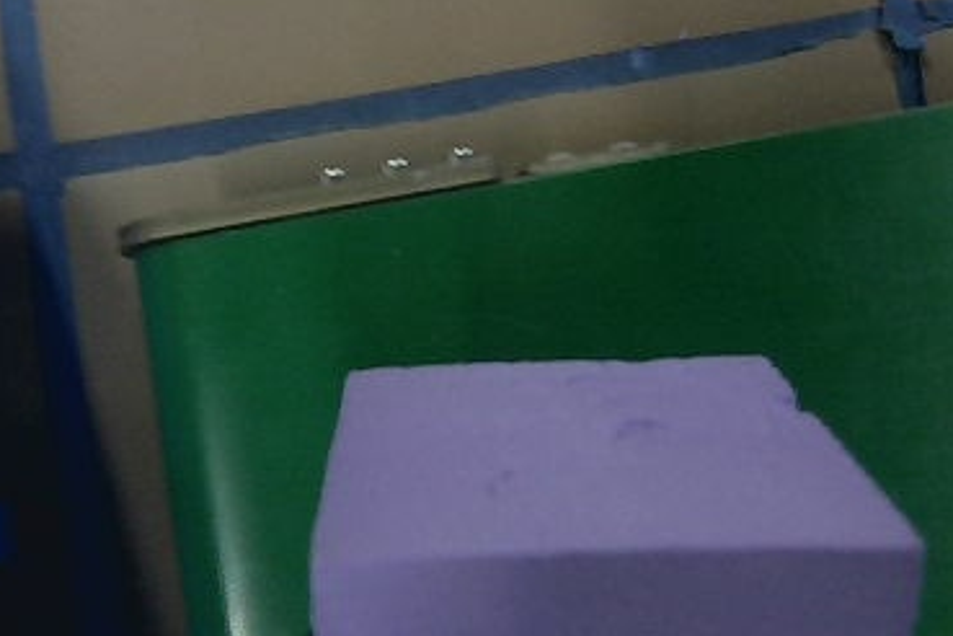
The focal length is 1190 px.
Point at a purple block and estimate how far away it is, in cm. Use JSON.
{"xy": [613, 588], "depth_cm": 11.3}
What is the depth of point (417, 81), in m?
0.33
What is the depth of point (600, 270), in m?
0.25
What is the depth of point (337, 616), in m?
0.12
